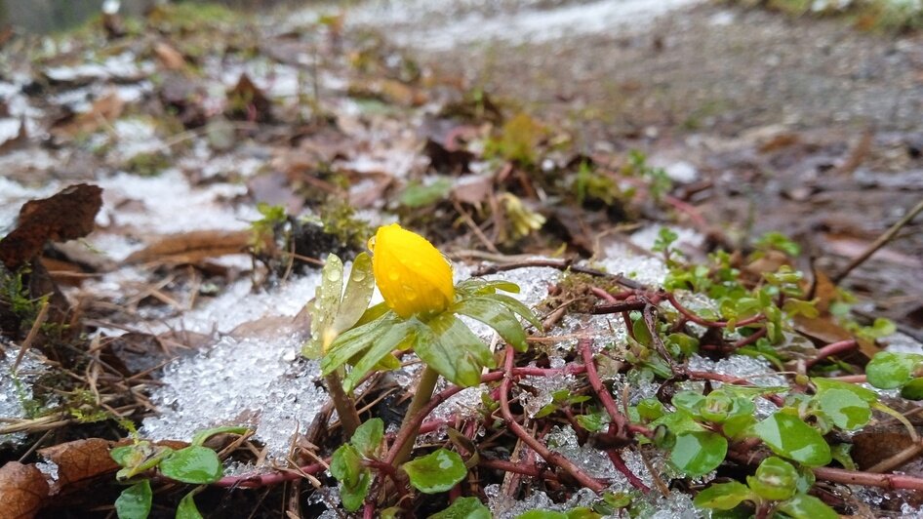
Question: How far away does the dry brown leaf @ (192, 247) sit from the point where this was shot? Roughly is fine.
Answer: Looks like 27 centimetres.

Question: In the actual world, the thin branch @ (533, 440) is how far from the plant sprout @ (409, 319)? Roughly is fine.
Answer: Somewhere around 4 centimetres.

Question: please estimate depth for the red plant stem @ (397, 441)
Roughly is fine.
Answer: That's 14 centimetres.

Question: What distance separates the small green leaflet @ (339, 302) from the camera? Roughly is fine.
Answer: 15 centimetres or so.

Question: What's the camera's distance to the plant sprout @ (409, 319)? Roughly is fine.
Answer: Estimated at 14 centimetres.

